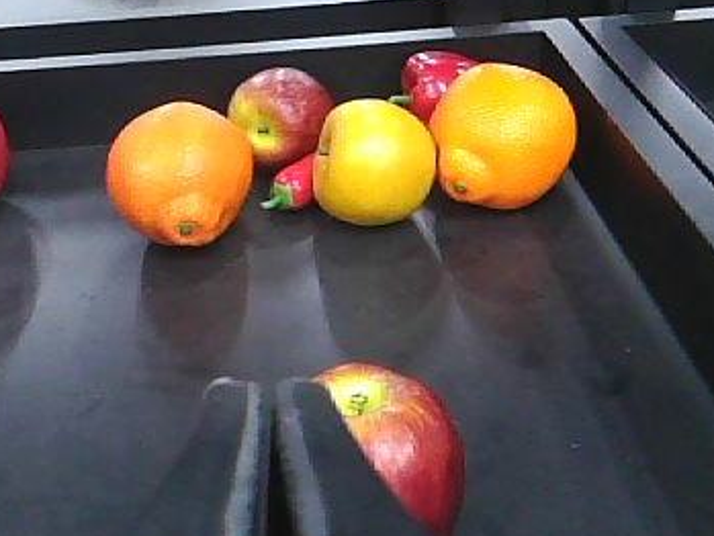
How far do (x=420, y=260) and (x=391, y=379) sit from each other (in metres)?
0.227

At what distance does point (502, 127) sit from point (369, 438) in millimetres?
312

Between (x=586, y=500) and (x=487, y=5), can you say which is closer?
(x=586, y=500)

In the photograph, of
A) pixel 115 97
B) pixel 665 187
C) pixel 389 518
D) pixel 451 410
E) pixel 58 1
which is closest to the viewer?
pixel 389 518

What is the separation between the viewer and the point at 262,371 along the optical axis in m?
0.558

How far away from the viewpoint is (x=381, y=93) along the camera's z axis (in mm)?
802

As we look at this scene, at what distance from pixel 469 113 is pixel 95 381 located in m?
0.291

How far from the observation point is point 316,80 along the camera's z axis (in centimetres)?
74.6

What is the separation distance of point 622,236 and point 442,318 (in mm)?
132

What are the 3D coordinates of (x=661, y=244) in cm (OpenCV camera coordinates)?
(16.9, -1.4, 58.9)

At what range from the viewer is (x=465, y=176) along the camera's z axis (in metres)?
0.664

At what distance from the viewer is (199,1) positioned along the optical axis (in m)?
1.099

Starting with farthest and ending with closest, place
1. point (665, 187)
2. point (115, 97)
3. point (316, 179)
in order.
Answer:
point (115, 97)
point (316, 179)
point (665, 187)

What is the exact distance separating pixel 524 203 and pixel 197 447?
1.960 ft

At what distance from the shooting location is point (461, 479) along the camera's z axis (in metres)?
0.416

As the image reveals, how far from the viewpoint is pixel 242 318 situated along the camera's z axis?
601mm

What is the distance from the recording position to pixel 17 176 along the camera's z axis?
2.530ft

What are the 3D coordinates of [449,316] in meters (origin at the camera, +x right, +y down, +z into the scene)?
(0.053, 0.028, 0.596)

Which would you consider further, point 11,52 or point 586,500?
point 11,52

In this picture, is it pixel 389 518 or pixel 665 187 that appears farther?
pixel 665 187

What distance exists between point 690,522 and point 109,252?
15.30 inches

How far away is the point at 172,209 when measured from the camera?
0.632m

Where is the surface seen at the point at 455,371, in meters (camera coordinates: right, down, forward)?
(0.052, 0.055, 0.554)
